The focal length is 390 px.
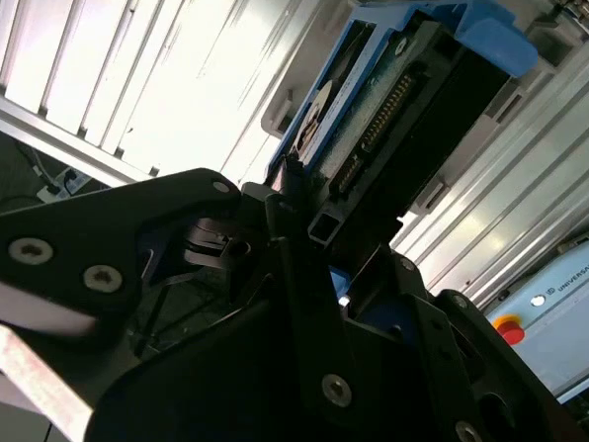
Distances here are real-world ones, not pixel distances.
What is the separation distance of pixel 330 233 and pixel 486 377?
0.058 meters

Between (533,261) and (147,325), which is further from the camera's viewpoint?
(147,325)

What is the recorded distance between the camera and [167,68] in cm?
37.4

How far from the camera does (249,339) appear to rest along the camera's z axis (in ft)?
0.245

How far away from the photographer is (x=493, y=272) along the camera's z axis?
19.32 inches

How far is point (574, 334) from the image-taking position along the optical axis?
496mm

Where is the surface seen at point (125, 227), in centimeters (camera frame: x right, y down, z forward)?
(-3.5, 0.1, 8.2)

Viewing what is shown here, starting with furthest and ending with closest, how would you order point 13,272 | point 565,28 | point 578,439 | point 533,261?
point 533,261, point 565,28, point 578,439, point 13,272

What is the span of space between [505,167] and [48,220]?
447 millimetres

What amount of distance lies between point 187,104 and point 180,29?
0.222ft

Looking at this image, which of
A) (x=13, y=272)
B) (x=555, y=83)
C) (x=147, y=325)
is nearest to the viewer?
(x=13, y=272)

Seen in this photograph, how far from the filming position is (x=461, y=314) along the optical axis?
0.114 metres

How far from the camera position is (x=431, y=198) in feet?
1.332

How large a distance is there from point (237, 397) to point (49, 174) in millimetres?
1502

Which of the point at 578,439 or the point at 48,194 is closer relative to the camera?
the point at 578,439

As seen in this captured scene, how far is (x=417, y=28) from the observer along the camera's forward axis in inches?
4.59

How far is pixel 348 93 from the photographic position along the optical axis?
0.486 ft

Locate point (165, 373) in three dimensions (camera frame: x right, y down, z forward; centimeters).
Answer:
(-2.0, 2.4, 6.2)

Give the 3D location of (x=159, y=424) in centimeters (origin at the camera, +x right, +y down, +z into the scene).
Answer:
(-1.9, 2.9, 5.5)

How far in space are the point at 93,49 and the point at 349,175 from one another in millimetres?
352

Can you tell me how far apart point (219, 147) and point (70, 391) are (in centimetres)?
37.0

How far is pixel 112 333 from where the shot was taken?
0.067 m
